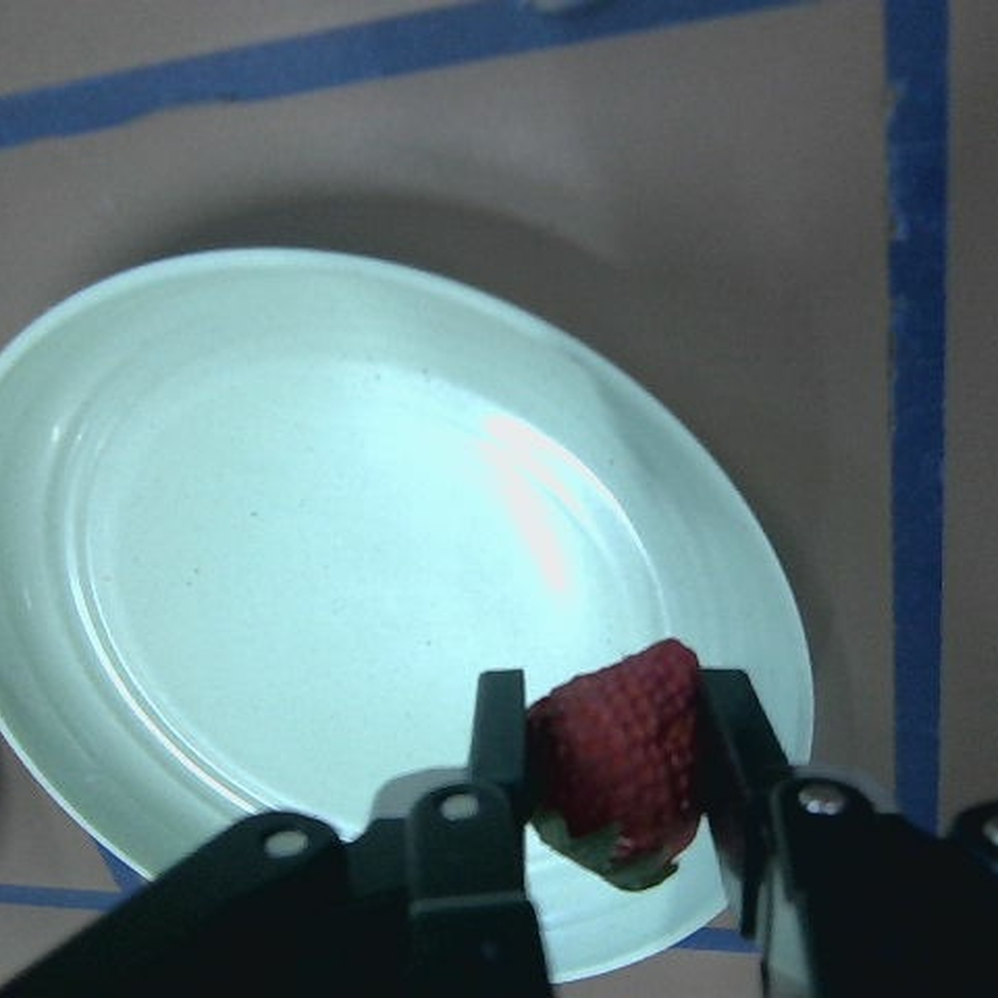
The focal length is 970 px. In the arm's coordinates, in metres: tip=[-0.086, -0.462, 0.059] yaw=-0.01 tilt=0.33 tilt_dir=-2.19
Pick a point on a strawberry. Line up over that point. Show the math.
Strawberry: pixel (610, 739)
Where the gripper would land: (617, 731)
Offset right in the image ≈ 0.002 m
Offset up in the image ≈ 0.014 m
Image right, in the arm's axes = (cos(yaw), sin(yaw)) = (cos(-0.01), sin(-0.01)) = (1.000, -0.010)
Image up, in the arm's axes = (-sin(yaw), cos(yaw)) = (0.010, 1.000)
Move = offset right × image right + offset up × image up = 0.002 × (1.000, -0.010) + 0.014 × (0.010, 1.000) = (0.002, 0.014) m
Goal = tip + move = (-0.086, -0.462) + (0.002, 0.014) = (-0.084, -0.448) m
Length of the move = √(0.002² + 0.014²) = 0.014 m
Lined up before moving (within 0.02 m)? 0.014 < 0.02, so yes
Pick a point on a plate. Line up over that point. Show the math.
Plate: pixel (269, 493)
Where the gripper would land: (617, 731)
Offset right in the image ≈ -0.087 m
Offset up in the image ≈ 0.009 m
Image right, in the arm's axes = (cos(yaw), sin(yaw)) = (cos(-0.01), sin(-0.01)) = (1.000, -0.010)
Image up, in the arm's axes = (-sin(yaw), cos(yaw)) = (0.010, 1.000)
Move = offset right × image right + offset up × image up = -0.087 × (1.000, -0.010) + 0.009 × (0.010, 1.000) = (-0.087, 0.010) m
Goal = tip + move = (-0.086, -0.462) + (-0.087, 0.010) = (-0.173, -0.452) m
Length of the move = √((-0.087)² + 0.010²) = 0.088 m
Lined up before moving (within 0.02 m)? 0.088 ≥ 0.02, so no
